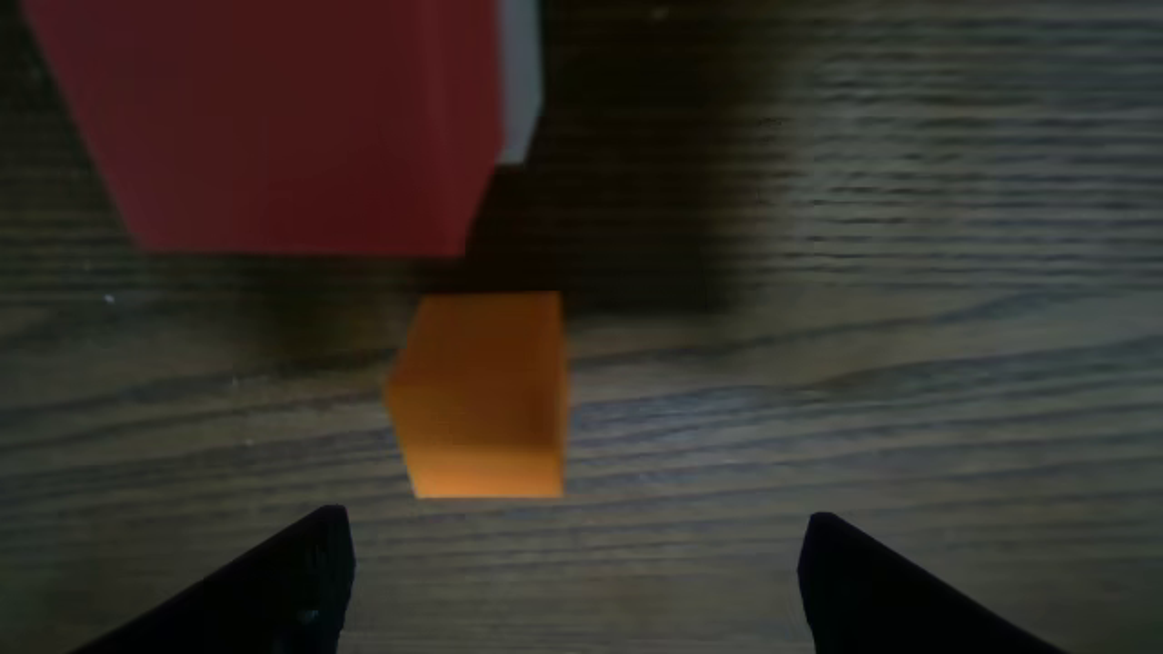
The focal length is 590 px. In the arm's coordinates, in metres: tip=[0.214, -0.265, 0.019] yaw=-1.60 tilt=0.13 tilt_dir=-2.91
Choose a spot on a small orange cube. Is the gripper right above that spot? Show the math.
Small orange cube: pixel (482, 396)
Spot straight below the gripper: (574, 411)
Error right in the picture ≈ -0.013 m
Error up in the picture ≈ 0.026 m
Picture right, in the arm's axes = (cos(yaw), sin(yaw)) = (cos(-1.60), sin(-1.60)) = (-0.029, -1.000)
Picture up, in the arm's axes = (-sin(yaw), cos(yaw)) = (1.000, -0.029)
Move = error right · picture right + error up · picture up = -0.013 · (-0.029, -1.000) + 0.026 · (1.000, -0.029) = (0.026, 0.012) m
New position = tip + move = (0.214, -0.265) + (0.026, 0.012) = (0.240, -0.253) m
Length of the move = √(0.026² + 0.012²) = 0.029 m
Lined up (within 0.02 m)? 0.029 ≥ 0.02, so no
